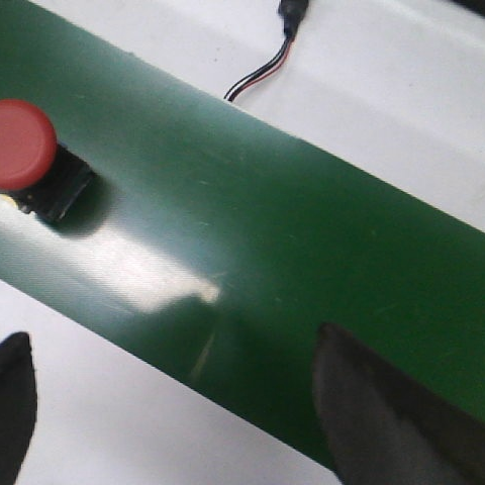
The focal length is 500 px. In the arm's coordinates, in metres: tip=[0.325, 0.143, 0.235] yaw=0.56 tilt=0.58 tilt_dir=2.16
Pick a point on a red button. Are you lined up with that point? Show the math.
Red button: at (9, 141)
Where the gripper would land: (188, 353)
Offset right in the picture ~ -0.063 m
Offset up in the picture ~ 0.080 m
Picture right, in the arm's axes = (cos(yaw), sin(yaw)) = (cos(0.56), sin(0.56)) = (0.847, 0.531)
Picture up, in the arm's axes = (-sin(yaw), cos(yaw)) = (-0.531, 0.847)
Move = offset right * picture right + offset up * picture up = -0.063 * (0.847, 0.531) + 0.080 * (-0.531, 0.847) = (-0.096, 0.034) m
Target = tip + move = (0.325, 0.143) + (-0.096, 0.034) = (0.229, 0.177) m
Distance to move = sqrt((-0.096)**2 + 0.034**2) = 0.102 m
Lined up (within 0.02 m)? 0.102 >= 0.02, so no
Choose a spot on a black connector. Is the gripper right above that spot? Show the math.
Black connector: at (290, 24)
Where the gripper would land: (188, 353)
Offset right in the picture ~ 0.076 m
Offset up in the picture ~ 0.219 m
Picture right, in the arm's axes = (cos(yaw), sin(yaw)) = (cos(0.56), sin(0.56)) = (0.847, 0.531)
Picture up, in the arm's axes = (-sin(yaw), cos(yaw)) = (-0.531, 0.847)
Move = offset right * picture right + offset up * picture up = 0.076 * (0.847, 0.531) + 0.219 * (-0.531, 0.847) = (-0.052, 0.226) m
Target = tip + move = (0.325, 0.143) + (-0.052, 0.226) = (0.273, 0.369) m
Distance to move = sqrt((-0.052)**2 + 0.226**2) = 0.232 m
Lined up (within 0.02 m)? 0.232 >= 0.02, so no
